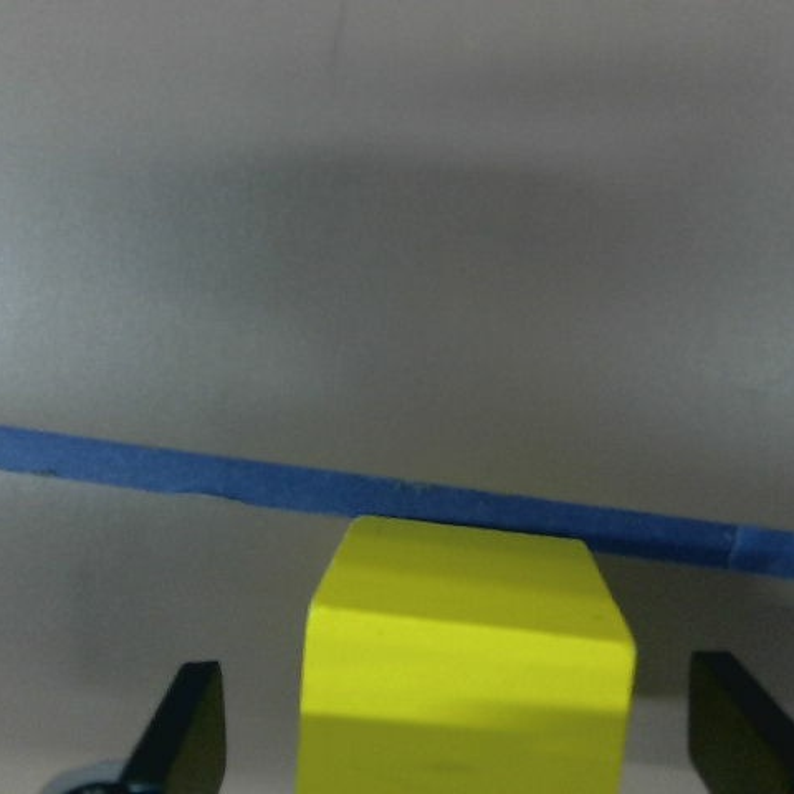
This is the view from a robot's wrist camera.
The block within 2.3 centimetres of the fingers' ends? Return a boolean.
false

